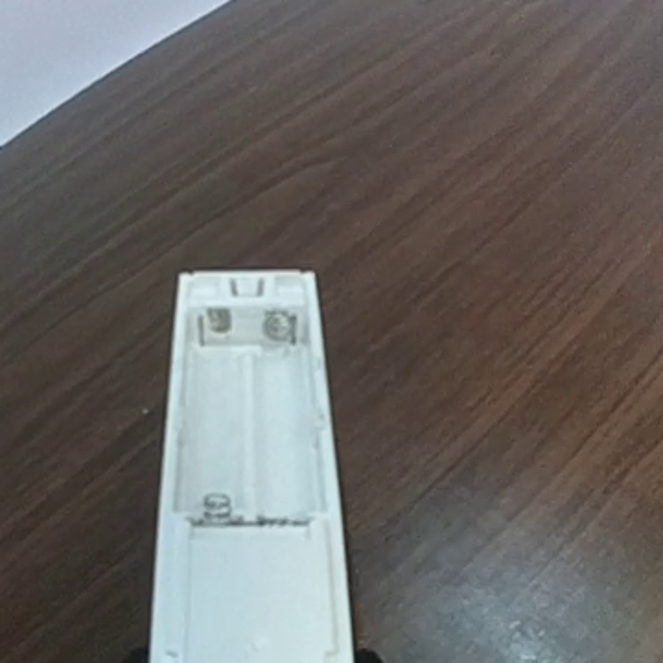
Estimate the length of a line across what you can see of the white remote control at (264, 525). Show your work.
Physical span ≈ 2.9 cm
Edges: (157, 525), (341, 525)
Span in pixels = 341 - 157 = 184 px
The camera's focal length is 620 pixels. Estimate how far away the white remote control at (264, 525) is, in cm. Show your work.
Distance = focal length × physical span / span in pixels = 620 × 2.9 / 184 = 9.8 cm
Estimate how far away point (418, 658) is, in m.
0.13
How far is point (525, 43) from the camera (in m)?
0.28
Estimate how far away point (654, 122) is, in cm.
21.1
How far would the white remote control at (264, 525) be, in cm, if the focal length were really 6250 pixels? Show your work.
Distance = focal length × physical span / span in pixels = 6250 × 2.9 / 184 = 98.5 cm
